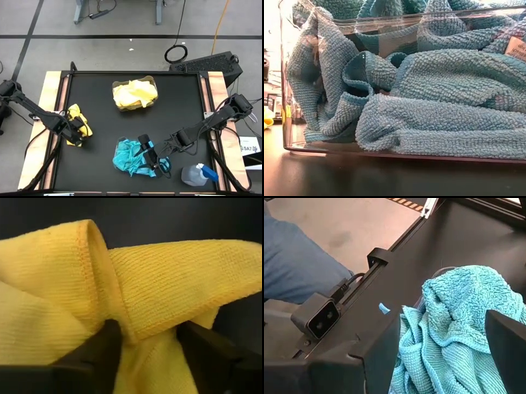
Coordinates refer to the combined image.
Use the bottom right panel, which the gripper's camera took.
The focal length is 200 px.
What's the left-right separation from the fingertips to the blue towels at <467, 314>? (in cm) right: 2.6
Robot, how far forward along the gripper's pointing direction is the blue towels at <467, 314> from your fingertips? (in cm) 6.0
